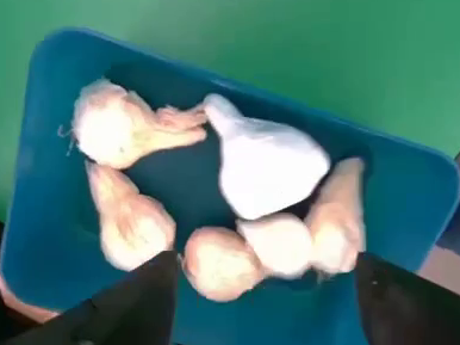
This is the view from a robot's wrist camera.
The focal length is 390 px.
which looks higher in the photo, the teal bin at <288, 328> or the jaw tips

the jaw tips

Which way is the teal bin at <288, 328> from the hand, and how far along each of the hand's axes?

right: 3.2 cm, down: 9.8 cm, forward: 9.9 cm

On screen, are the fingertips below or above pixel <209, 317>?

above

